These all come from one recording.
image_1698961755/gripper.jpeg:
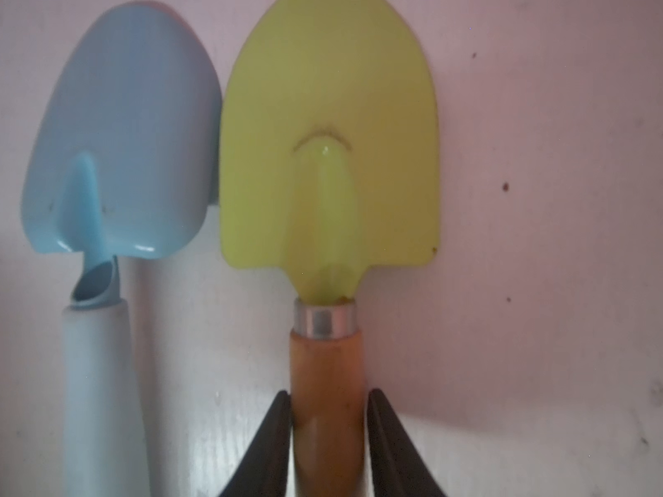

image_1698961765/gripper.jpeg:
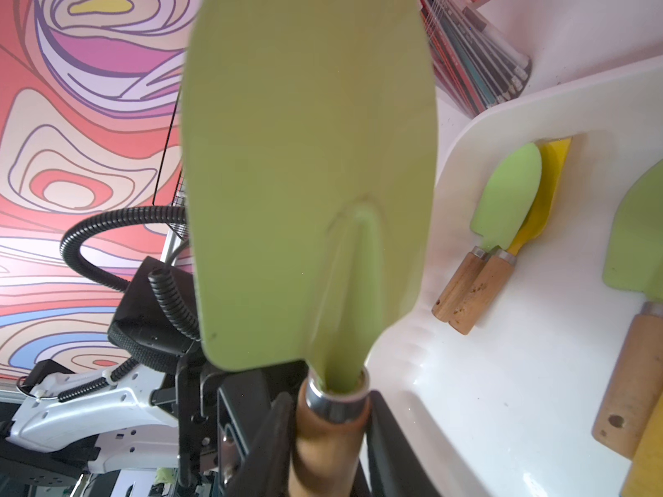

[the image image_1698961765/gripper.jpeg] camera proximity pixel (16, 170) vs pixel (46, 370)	Pixel (46, 370)
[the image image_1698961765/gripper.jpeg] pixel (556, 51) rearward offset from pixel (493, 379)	5.3 centimetres
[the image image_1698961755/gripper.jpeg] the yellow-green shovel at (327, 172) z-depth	7.8 centimetres
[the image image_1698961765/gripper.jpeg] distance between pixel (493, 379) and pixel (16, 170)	78.3 centimetres
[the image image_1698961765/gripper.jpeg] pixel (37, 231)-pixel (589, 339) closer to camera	Pixel (589, 339)
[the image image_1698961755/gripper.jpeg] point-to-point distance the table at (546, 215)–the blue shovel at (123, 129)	13.6 centimetres
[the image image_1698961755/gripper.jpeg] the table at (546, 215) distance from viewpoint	8.9 centimetres
